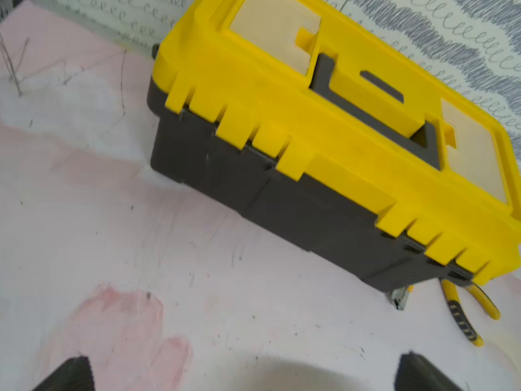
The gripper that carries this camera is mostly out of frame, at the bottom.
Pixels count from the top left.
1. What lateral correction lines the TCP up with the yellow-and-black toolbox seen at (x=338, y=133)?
Maybe 6.9 cm right.
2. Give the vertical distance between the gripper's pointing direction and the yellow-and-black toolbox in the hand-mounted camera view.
Looks like 1.5 cm up.
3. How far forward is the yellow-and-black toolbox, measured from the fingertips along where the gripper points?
About 17.3 cm.
